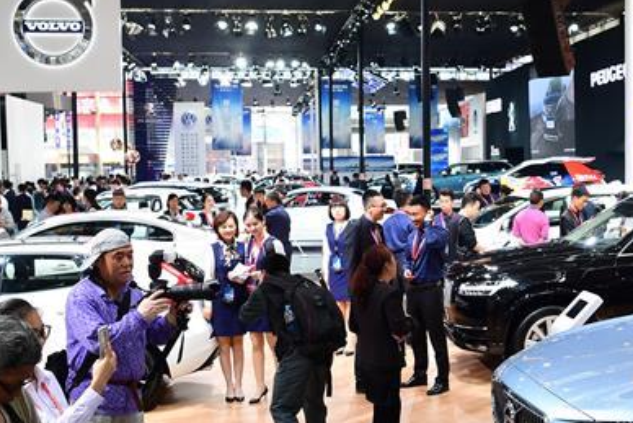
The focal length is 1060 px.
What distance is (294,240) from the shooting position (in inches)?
771

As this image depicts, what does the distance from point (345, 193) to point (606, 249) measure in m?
11.1

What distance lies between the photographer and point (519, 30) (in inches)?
1363

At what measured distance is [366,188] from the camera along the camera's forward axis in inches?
908

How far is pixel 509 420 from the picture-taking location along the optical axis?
4.41 m

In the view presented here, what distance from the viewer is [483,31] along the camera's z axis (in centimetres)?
3484

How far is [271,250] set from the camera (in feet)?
19.8

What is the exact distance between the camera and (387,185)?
15910mm

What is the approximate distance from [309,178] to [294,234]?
60.2 feet

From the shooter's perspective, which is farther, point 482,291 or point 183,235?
point 183,235

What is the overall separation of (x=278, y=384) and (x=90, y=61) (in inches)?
443

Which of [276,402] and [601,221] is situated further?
[601,221]

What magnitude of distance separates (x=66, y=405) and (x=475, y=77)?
157 ft

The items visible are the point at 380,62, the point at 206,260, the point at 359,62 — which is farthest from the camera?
the point at 380,62

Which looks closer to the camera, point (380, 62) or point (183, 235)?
point (183, 235)

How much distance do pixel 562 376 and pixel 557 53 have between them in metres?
15.3

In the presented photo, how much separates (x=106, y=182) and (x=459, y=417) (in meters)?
21.9

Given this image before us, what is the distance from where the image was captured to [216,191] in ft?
82.9

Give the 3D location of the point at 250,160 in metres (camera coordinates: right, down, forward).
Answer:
(-3.18, -2.46, 53.12)

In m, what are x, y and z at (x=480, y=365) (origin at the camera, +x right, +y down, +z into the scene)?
(1.56, 1.46, 9.92)

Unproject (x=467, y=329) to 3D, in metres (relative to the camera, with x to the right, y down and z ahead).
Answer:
(1.28, 1.00, 8.87)

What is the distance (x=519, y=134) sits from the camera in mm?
39018

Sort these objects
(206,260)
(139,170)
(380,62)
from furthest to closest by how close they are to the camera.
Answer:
(139,170) → (380,62) → (206,260)
